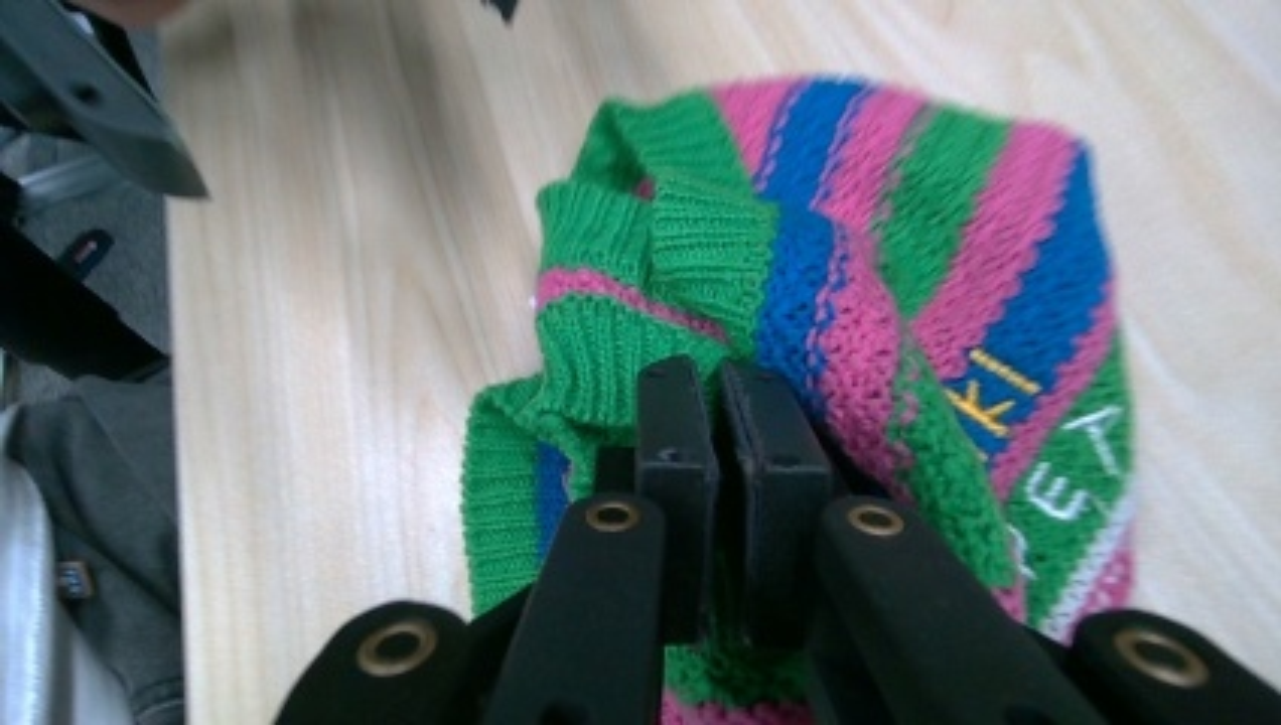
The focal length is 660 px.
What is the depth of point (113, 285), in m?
1.046
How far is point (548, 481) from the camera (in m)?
0.137
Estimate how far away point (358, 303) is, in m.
0.180
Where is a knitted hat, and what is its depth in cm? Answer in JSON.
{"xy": [835, 231], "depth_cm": 10.0}
